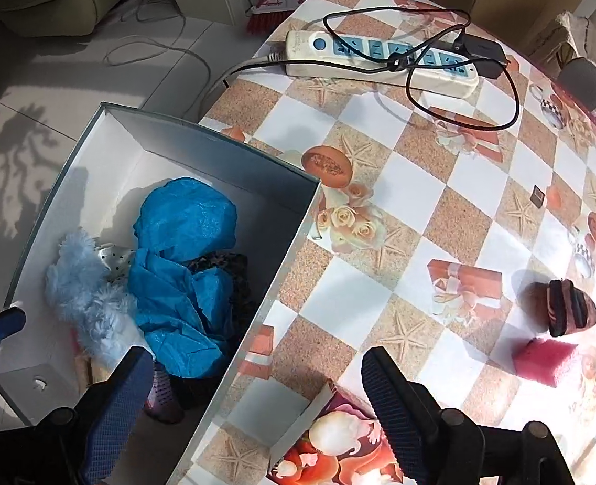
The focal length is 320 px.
Input: Find the depth of the printed carton at (337, 461).
A: 205 mm
B: 60 mm
C: 32 mm
D: 111 mm
Output: A
Input: Could you estimate how far the spot at pixel (412, 287) is from the camera?
A: 465 mm
B: 294 mm
Output: B
Input: Quick one: depth of the spot at pixel (172, 142)?
A: 2194 mm
B: 267 mm
C: 1088 mm
D: 539 mm
Output: B
Input: Check which of the spot at pixel (199, 449) and the spot at pixel (242, 103) is farther from the camera.
A: the spot at pixel (199, 449)
B: the spot at pixel (242, 103)
Output: B
Input: Estimate how far from the lens the checked worktop at (410, 200) is.
A: 192 mm
B: 73 mm
C: 310 mm
D: 118 mm
Output: C
Input: Roughly how far is the checked worktop at (410, 200) from the printed carton at (337, 461) in the actual scene?
A: 566 mm
B: 373 mm
C: 245 mm
Output: C
